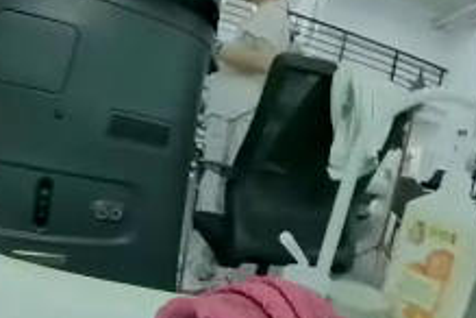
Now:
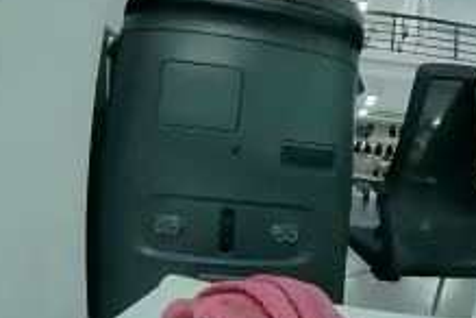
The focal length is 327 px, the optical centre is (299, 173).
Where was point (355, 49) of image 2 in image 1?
[210, 25]
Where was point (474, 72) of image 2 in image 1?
[332, 68]
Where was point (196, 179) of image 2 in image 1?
[14, 143]
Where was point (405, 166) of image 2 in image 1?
[254, 153]
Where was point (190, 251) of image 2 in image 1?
[0, 222]
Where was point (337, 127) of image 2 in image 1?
[179, 104]
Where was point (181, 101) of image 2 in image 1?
[8, 54]
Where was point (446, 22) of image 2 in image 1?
[336, 28]
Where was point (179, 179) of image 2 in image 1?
out of view
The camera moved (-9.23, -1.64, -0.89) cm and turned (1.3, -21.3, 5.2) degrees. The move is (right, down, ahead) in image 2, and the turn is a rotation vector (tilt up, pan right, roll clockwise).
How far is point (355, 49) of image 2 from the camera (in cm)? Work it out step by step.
Same point in image 1: (210, 25)
Lens distortion: too large to triangulate
Depth ≈ 71.8 cm
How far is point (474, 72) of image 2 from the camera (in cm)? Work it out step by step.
Same point in image 1: (332, 68)
Lens distortion: too large to triangulate
Depth ≈ 78.2 cm
